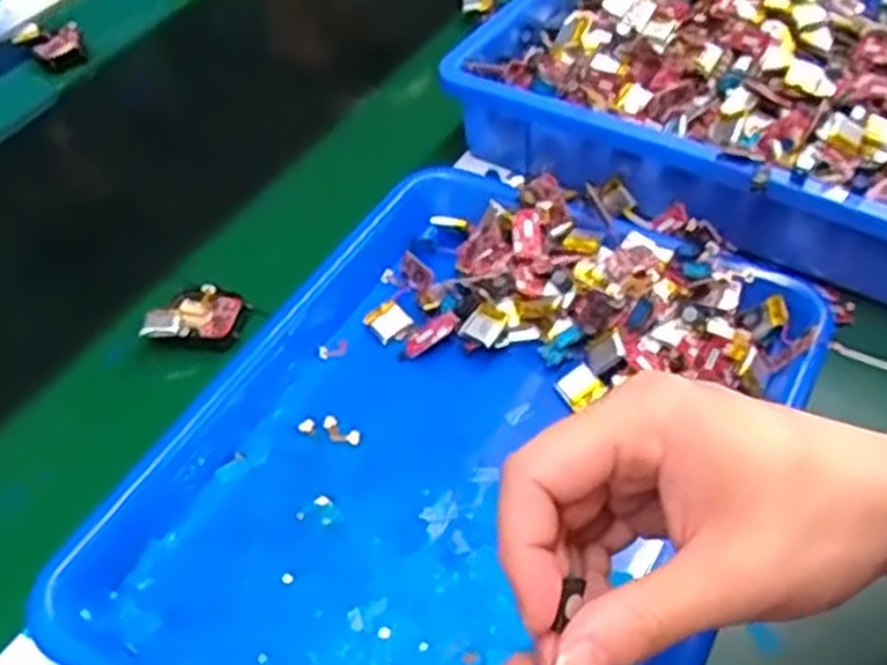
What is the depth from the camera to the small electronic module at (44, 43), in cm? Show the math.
Opposite edges: (12, 44), (85, 44)
Actual size across the view ~ 5.5 cm
Apparent size = 85 - 12 = 73 px
Focal length ~ 890 px
Distance = focal length * actual size / apparent size = 890 * 5.5 / 73 = 67.1 cm
